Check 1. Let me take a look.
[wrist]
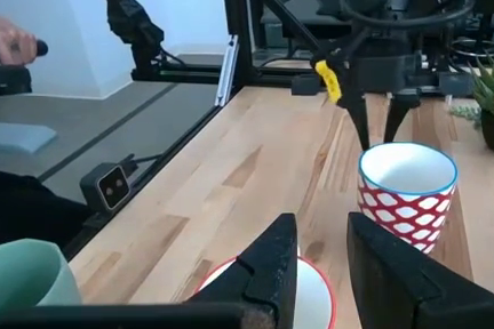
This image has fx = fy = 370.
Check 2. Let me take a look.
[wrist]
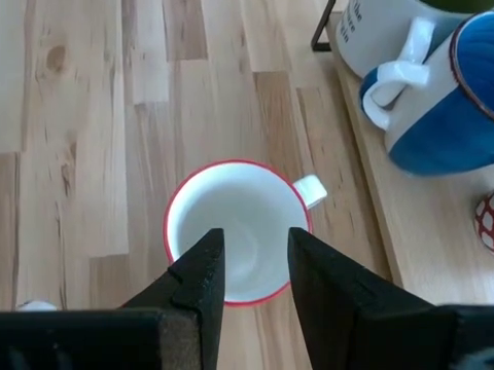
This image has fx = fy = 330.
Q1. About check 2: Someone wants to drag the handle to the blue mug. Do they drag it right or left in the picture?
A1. right

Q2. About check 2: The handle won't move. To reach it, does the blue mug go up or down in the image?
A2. down

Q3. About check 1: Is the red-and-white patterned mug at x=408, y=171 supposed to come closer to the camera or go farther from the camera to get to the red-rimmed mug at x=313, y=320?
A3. closer

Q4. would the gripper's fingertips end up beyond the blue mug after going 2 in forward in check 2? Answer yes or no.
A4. No.

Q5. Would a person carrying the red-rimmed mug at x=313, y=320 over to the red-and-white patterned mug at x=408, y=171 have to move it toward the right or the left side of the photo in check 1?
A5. right

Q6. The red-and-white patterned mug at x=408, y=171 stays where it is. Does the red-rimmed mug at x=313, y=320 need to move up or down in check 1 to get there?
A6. up

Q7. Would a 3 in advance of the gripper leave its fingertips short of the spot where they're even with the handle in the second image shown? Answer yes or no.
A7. Yes.

